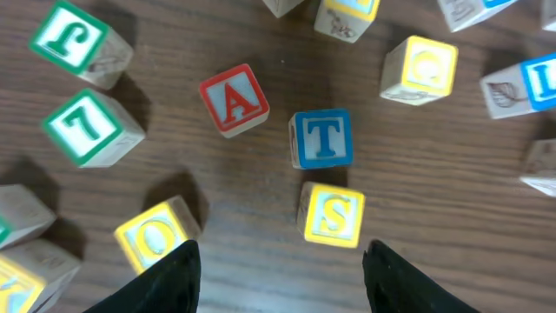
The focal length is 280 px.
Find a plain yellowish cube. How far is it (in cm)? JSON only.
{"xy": [421, 62], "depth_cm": 15.8}
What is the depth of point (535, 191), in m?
0.196
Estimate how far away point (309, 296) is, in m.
0.180
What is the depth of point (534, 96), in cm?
16.5
